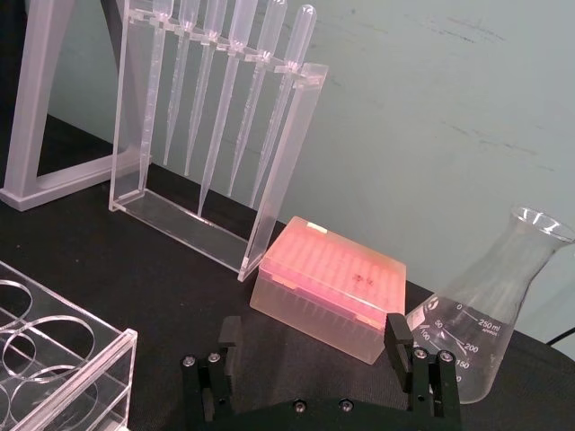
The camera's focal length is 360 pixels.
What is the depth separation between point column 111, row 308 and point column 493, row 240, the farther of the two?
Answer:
37.9 cm
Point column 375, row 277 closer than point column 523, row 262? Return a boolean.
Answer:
false
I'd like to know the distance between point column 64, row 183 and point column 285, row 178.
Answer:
21.9 cm
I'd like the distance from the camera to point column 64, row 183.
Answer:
34.0 cm
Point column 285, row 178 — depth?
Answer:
29.3 cm
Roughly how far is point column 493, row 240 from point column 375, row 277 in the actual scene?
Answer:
45.8 cm
